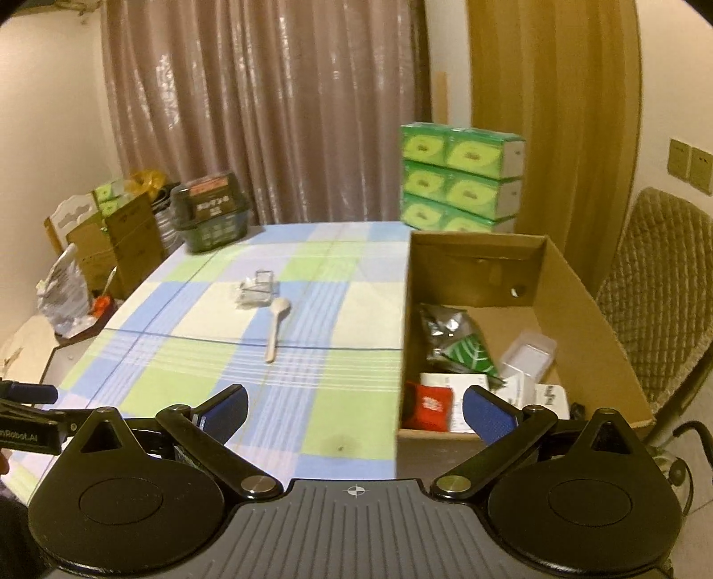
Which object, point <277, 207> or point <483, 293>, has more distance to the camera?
point <277, 207>
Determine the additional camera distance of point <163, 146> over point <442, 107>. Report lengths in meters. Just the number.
0.52
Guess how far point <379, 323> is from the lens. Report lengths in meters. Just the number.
0.51
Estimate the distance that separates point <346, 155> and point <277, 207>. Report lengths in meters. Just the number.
0.44
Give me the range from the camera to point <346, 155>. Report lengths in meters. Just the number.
1.48
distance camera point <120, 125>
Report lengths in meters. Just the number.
1.38
